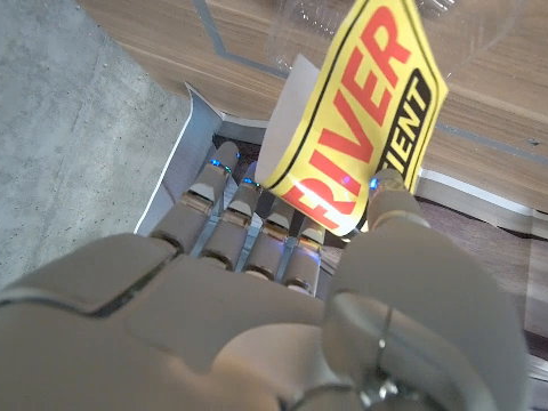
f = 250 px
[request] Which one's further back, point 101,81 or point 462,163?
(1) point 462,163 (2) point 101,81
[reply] (2) point 101,81
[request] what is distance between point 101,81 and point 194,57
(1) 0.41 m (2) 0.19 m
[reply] (2) 0.19 m
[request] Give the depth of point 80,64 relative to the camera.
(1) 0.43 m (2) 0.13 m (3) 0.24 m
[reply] (1) 0.43 m
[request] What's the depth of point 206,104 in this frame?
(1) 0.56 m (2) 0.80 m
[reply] (1) 0.56 m
